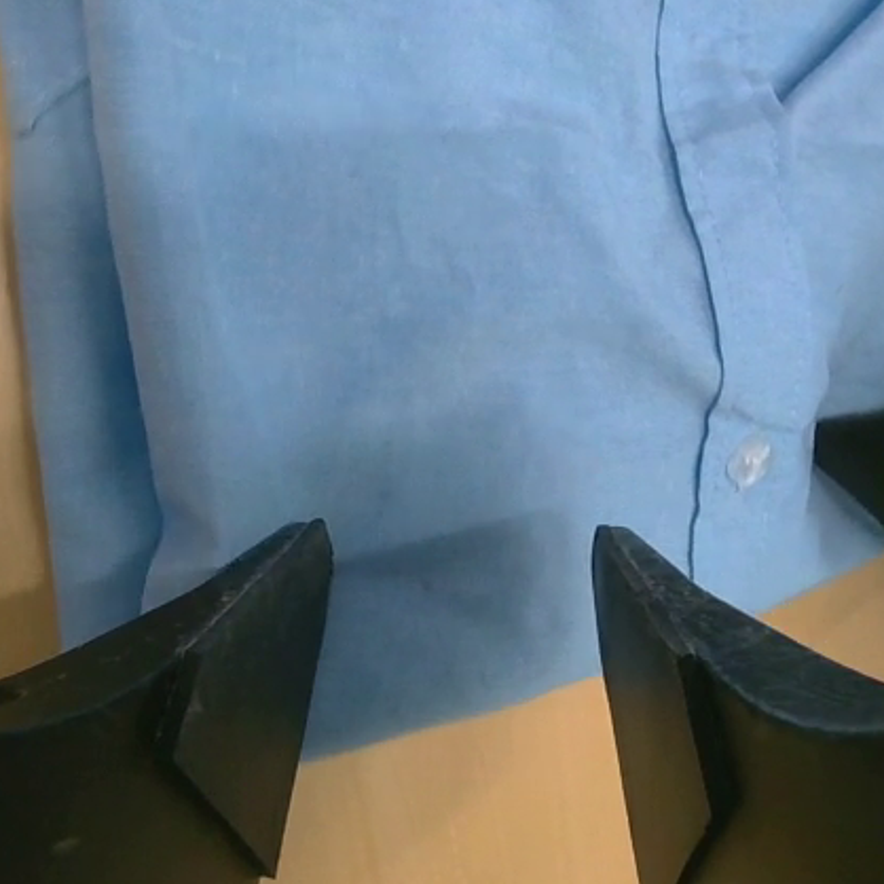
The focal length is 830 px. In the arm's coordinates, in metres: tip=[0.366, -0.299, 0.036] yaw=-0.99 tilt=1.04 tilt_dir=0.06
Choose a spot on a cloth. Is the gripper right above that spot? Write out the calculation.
Cloth: pixel (464, 248)
Where the gripper would land: (415, 533)
Gap right in the image ≈ 0.007 m
Gap up in the image ≈ 0.054 m
Image right, in the arm's axes = (cos(yaw), sin(yaw)) = (cos(-0.99), sin(-0.99)) = (0.549, -0.836)
Image up, in the arm's axes = (-sin(yaw), cos(yaw)) = (0.836, 0.549)
Move = gap right × image right + gap up × image up = 0.007 × (0.549, -0.836) + 0.054 × (0.836, 0.549) = (0.049, 0.024) m
New position = tip + move = (0.366, -0.299) + (0.049, 0.024) = (0.415, -0.275) m
Length of the move = √(0.049² + 0.024²) = 0.055 m
Lined up (within 0.02 m)? 0.055 ≥ 0.02, so no
